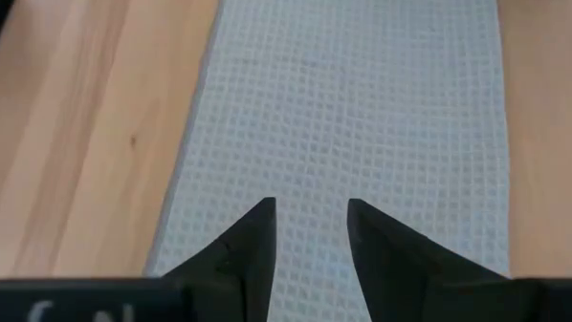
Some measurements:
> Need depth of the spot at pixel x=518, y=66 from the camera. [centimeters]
21.0 centimeters.
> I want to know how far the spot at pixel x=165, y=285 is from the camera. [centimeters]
3.4 centimeters.
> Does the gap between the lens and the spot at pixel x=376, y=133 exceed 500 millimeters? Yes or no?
No.
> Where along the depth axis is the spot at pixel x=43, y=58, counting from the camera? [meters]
0.226 meters.
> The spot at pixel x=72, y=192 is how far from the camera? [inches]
7.7 inches.
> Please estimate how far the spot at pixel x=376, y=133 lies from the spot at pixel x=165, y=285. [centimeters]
18.2 centimeters.
